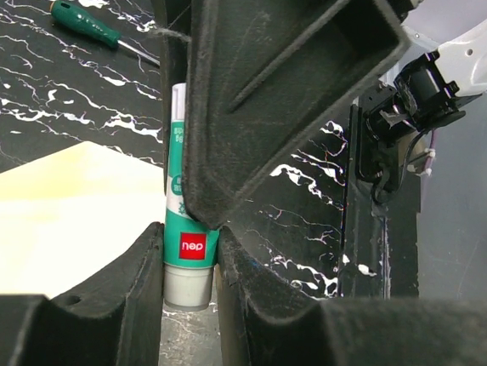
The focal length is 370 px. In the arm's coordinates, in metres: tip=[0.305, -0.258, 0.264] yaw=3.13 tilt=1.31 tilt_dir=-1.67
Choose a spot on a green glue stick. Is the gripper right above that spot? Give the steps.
Green glue stick: at (191, 272)
Going straight down, the gripper lands at: (189, 230)
Gap right in the picture ≈ -0.006 m
Gap up in the picture ≈ -0.021 m
Picture right, in the arm's axes = (cos(yaw), sin(yaw)) = (cos(3.13), sin(3.13)) = (-1.000, 0.012)
Picture up, in the arm's axes = (-sin(yaw), cos(yaw)) = (-0.012, -1.000)
Move = gap right × picture right + gap up × picture up = -0.006 × (-1.000, 0.012) + (-0.021) × (-0.012, -1.000) = (0.006, 0.021) m
Goal = tip + move = (0.305, -0.258) + (0.006, 0.021) = (0.311, -0.237) m
Length of the move = √(0.006² + 0.021²) = 0.022 m
Lined up (within 0.02 m)? 0.022 ≥ 0.02, so no
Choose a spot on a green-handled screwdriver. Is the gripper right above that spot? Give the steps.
Green-handled screwdriver: at (97, 28)
Going straight down, the gripper lands at: (189, 230)
Gap right in the picture ≈ -0.053 m
Gap up in the picture ≈ 0.318 m
Picture right, in the arm's axes = (cos(yaw), sin(yaw)) = (cos(3.13), sin(3.13)) = (-1.000, 0.012)
Picture up, in the arm's axes = (-sin(yaw), cos(yaw)) = (-0.012, -1.000)
Move = gap right × picture right + gap up × picture up = -0.053 × (-1.000, 0.012) + 0.318 × (-0.012, -1.000) = (0.049, -0.319) m
Goal = tip + move = (0.305, -0.258) + (0.049, -0.319) = (0.354, -0.577) m
Length of the move = √(0.049² + (-0.319)²) = 0.323 m
Lined up (within 0.02 m)? 0.323 ≥ 0.02, so no
